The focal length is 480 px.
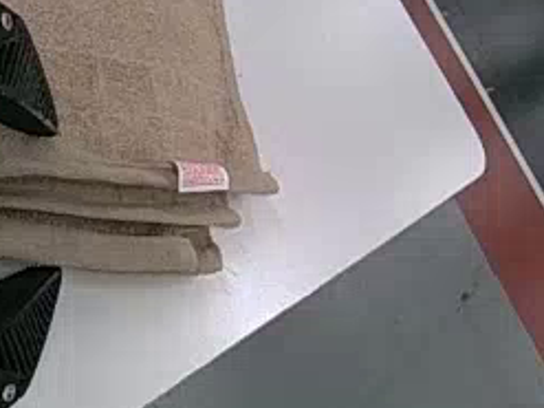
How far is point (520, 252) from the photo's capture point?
2.32 meters

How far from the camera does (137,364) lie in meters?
0.20

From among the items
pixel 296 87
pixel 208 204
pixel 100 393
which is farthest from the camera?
pixel 296 87

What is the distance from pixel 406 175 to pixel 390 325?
1.27m

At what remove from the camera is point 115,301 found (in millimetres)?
203

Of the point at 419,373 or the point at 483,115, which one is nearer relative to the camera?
the point at 419,373

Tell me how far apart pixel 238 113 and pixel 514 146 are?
283.2 centimetres

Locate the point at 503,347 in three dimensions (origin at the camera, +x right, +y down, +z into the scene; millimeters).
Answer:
(885, 553, 1919)

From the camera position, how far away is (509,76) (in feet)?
10.44

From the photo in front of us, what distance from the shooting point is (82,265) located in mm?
196

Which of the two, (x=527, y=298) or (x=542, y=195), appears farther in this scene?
(x=542, y=195)

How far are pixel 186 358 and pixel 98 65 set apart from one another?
15.0 centimetres

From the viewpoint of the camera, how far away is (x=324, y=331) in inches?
54.04

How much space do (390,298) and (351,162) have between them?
134.6cm

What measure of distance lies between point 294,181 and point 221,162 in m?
0.06

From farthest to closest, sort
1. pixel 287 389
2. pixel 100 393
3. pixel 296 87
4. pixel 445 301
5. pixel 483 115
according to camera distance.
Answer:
pixel 483 115 → pixel 445 301 → pixel 287 389 → pixel 296 87 → pixel 100 393

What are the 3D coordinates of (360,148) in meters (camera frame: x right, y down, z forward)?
(0.064, -0.041, 0.359)

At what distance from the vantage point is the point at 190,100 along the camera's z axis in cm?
26.2

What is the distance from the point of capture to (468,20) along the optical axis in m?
3.10

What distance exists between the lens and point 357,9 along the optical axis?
43.6 centimetres

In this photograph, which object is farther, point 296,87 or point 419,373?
point 419,373

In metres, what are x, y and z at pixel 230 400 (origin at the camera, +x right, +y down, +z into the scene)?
(-0.100, 0.458, 1.109)

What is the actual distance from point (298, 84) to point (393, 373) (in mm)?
1334
